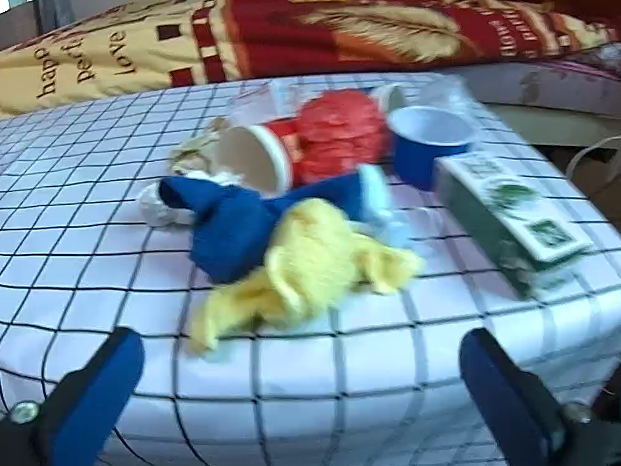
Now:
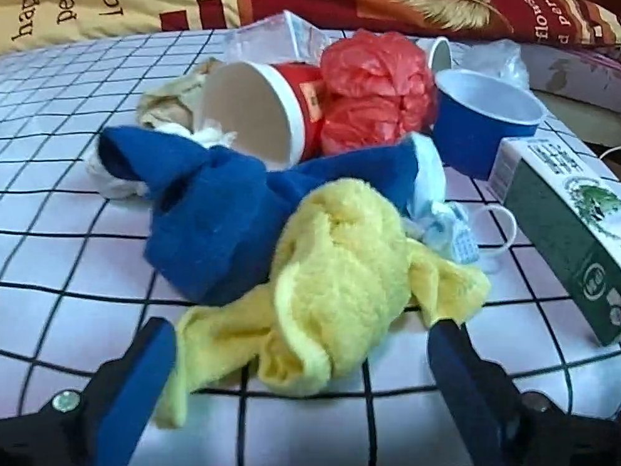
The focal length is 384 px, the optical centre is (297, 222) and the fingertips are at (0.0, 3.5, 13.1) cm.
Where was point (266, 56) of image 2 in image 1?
[259, 116]
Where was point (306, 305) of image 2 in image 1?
[286, 268]
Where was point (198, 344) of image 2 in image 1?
[222, 303]
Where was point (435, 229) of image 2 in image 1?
[377, 227]
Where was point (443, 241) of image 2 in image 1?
[382, 234]
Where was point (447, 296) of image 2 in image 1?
[388, 270]
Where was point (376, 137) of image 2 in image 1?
[338, 168]
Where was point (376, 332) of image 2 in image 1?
[334, 287]
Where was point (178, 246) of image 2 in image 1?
[210, 249]
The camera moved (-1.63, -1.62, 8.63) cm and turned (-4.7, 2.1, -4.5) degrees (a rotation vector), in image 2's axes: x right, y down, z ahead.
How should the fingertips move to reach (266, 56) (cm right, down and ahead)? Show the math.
Same point in image 1: (259, 116)
Lens distortion: too large to triangulate
Estimated depth ≈ 22.2 cm
Right of the camera ≈ -2.0 cm
Down from the camera ≈ -10.3 cm
From the fingertips = (right, down, depth) - fingertips = (-2.0, -10.3, 22.2) - (0.0, 3.5, 13.1) = (-2.0, -13.8, 9.1) cm
Between the fingers? no
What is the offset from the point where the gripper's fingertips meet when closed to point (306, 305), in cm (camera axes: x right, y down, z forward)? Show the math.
Same point in image 1: (286, 268)
Lens distortion: small
With the camera's turn undone = (286, 268) rotated by (4.7, -2.1, 4.5) degrees = (270, 235)
Shift in y = 235 - 305 = -70 px
Pixels from centre = 235 - 222 = 13 px
Depth = (focal length * move down - pixels from centre * move ahead) / shift = (384 * (-1.62) - 13 * 8.63) / (-70) = (-622.08 - 112.19) / (-70) = -734.27 / (-70) = 10.5 cm
Right of the camera = (x - centre x) * depth / focal length = (306 - 297) * 10.5 / 384 = 0.2 cm
Down from the camera = (y - centre y) * depth / focal length = (305 - 222) * 10.5 / 384 = 2.3 cm
From the fingertips = (right, down, depth) - fingertips = (0.2, 2.3, 10.5) - (0.0, 3.5, 13.1) = (0.2, -1.2, -2.6) cm
Between the fingers? maybe
